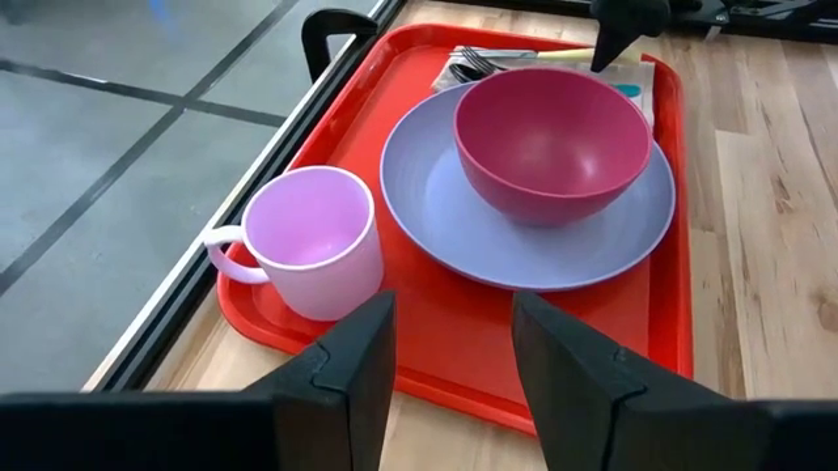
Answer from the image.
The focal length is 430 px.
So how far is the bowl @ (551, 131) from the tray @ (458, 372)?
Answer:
22.9 cm
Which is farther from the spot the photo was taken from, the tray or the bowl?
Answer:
the bowl
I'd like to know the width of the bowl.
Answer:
14.7 cm
